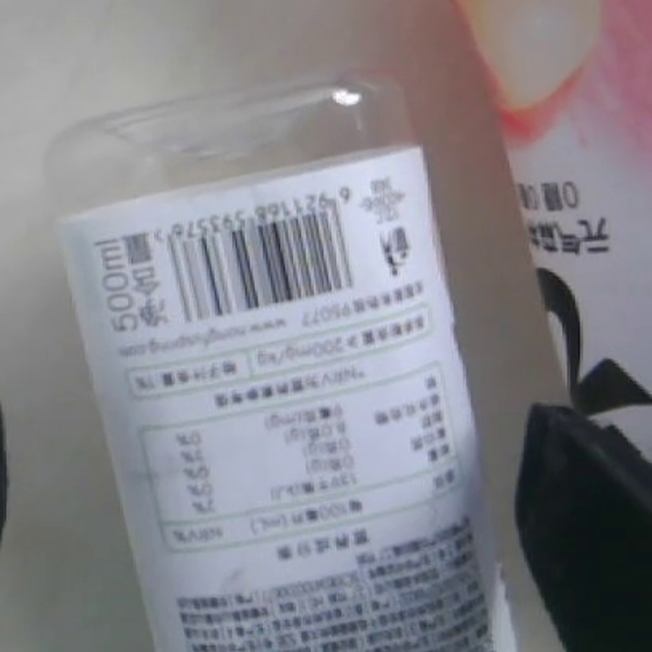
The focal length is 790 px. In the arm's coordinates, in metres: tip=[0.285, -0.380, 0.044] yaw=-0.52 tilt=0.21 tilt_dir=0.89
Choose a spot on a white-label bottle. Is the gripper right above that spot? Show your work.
White-label bottle: at (300, 430)
Where the gripper would land: (275, 457)
Error right in the image ≈ 0.004 m
Error up in the image ≈ 0.006 m
Image right, in the arm's axes = (cos(yaw), sin(yaw)) = (cos(-0.52), sin(-0.52)) = (0.868, -0.497)
Image up, in the arm's axes = (-sin(yaw), cos(yaw)) = (0.497, 0.868)
Move = error right * image right + error up * image up = 0.004 * (0.868, -0.497) + 0.006 * (0.497, 0.868) = (0.006, 0.003) m
New position = tip + move = (0.285, -0.380) + (0.006, 0.003) = (0.291, -0.377) m
Distance to move = sqrt(0.006^2 + 0.003^2) = 0.007 m
Lined up (within 0.02 m)? 0.007 < 0.02, so yes
